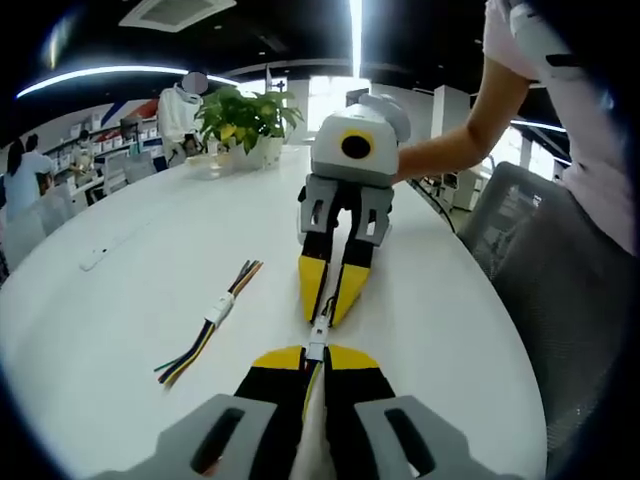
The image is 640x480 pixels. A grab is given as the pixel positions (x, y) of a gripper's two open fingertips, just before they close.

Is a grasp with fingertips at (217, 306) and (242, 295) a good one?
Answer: No

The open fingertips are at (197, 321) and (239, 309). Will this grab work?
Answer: No

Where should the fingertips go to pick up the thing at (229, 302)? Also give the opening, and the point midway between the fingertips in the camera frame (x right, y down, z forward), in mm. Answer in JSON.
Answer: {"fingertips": [[214, 297], [245, 305]], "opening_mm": 33, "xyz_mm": [-79, 47, 171]}

